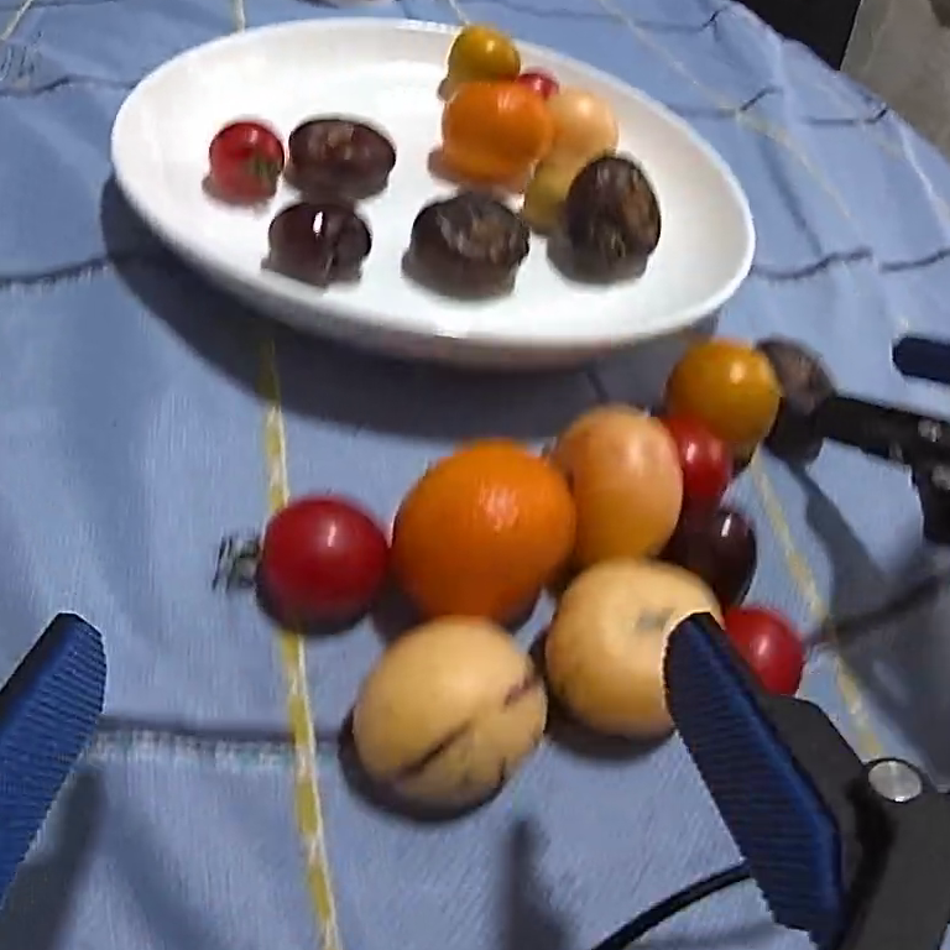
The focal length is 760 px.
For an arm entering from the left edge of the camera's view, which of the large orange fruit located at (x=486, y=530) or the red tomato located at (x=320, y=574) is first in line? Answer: the red tomato
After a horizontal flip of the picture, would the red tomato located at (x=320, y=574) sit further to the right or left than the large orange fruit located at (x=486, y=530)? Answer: right
